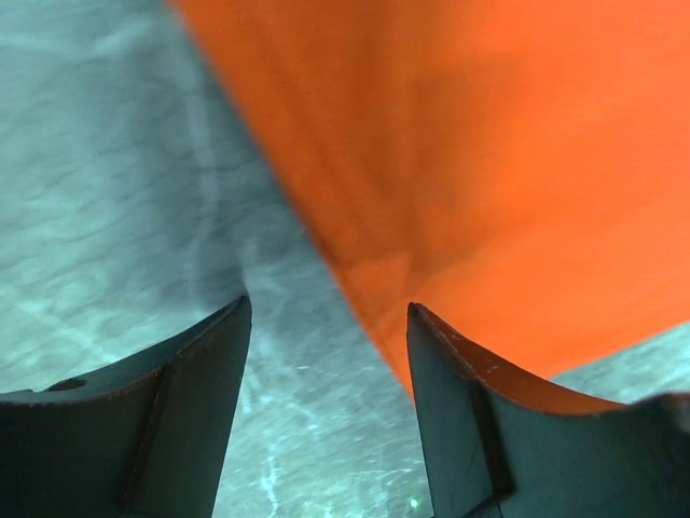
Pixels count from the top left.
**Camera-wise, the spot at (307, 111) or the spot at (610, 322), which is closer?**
Of the spot at (307, 111) and the spot at (610, 322), the shallower in depth is the spot at (307, 111).

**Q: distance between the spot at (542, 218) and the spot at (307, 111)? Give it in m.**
distance from the spot at (542, 218) to the spot at (307, 111) is roughly 0.096 m

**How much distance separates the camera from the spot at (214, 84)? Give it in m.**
The distance between the camera and the spot at (214, 84) comes out to 0.101 m.

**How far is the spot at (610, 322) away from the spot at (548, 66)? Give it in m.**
Measured point to point, the spot at (610, 322) and the spot at (548, 66) are 0.149 m apart.

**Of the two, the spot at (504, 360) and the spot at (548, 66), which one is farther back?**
Between the spot at (504, 360) and the spot at (548, 66), the more distant from the lens is the spot at (548, 66).

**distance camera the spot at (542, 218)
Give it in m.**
The distance between the camera and the spot at (542, 218) comes out to 0.153 m.

